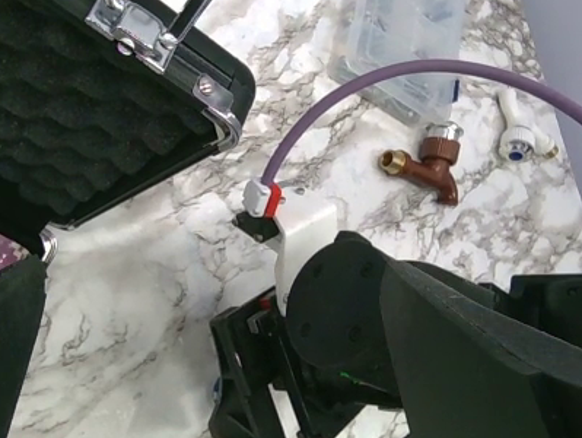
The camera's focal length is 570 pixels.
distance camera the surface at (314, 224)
~342 mm
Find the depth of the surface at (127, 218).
~416 mm
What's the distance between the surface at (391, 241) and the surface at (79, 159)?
~371 mm
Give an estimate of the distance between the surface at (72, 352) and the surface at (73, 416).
~43 mm
